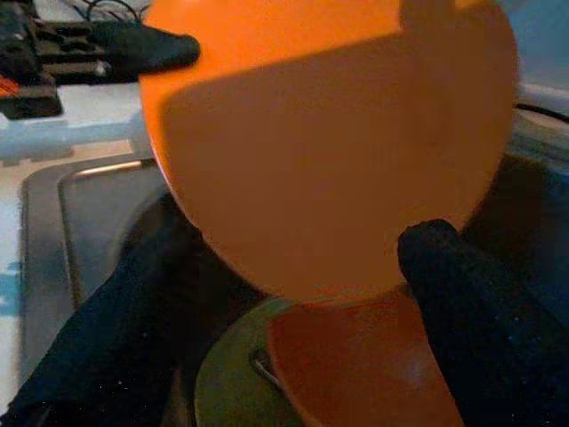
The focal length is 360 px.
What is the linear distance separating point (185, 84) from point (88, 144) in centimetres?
13.8

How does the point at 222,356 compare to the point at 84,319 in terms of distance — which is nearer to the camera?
the point at 84,319

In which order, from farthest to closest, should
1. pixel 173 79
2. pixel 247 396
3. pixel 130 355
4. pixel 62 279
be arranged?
pixel 247 396, pixel 173 79, pixel 62 279, pixel 130 355

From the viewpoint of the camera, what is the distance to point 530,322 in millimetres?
61

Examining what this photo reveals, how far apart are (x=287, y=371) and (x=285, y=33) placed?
0.24m

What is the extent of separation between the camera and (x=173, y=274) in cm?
8.2

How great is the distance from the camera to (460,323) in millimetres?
72

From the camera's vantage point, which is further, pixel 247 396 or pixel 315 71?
pixel 247 396

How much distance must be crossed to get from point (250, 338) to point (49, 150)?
238mm

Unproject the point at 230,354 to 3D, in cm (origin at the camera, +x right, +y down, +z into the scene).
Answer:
(-4.9, 13.1, 32.1)

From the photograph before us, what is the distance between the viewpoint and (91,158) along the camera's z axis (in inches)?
11.07

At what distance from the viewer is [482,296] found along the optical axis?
0.07 m

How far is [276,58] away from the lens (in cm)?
23.3

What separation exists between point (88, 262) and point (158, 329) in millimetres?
135

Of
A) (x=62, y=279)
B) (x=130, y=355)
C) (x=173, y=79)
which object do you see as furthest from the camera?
(x=173, y=79)

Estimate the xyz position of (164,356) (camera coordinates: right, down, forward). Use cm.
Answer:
(-2.5, 3.0, 7.3)

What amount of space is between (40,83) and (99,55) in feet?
0.11

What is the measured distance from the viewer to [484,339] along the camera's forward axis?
66 millimetres

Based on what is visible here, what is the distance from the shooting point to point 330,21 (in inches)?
9.29

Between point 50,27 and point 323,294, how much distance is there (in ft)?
0.65

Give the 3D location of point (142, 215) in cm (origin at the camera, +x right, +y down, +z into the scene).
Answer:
(-9.0, 0.4, 22.5)

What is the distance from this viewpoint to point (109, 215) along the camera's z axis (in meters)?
0.22
